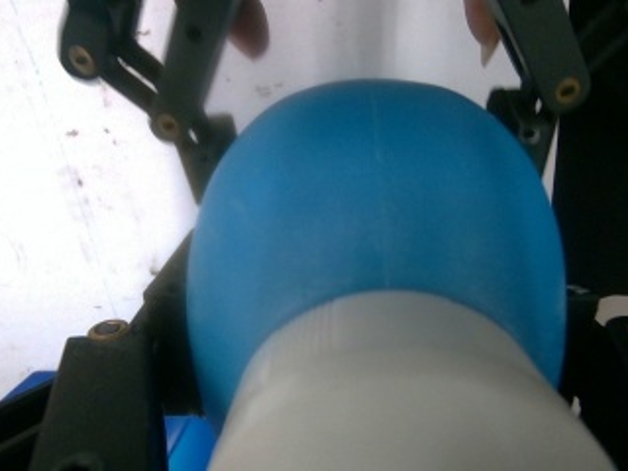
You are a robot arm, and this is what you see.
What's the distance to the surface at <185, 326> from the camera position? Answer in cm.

9.0 cm, roughly.

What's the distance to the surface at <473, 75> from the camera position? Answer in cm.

23.1 cm, roughly.

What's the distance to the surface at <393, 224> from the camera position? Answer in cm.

7.3 cm, roughly.

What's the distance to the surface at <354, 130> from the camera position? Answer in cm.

7.8 cm, roughly.

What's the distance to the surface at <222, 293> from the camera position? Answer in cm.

8.0 cm, roughly.

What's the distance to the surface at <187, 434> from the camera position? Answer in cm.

26.4 cm, roughly.

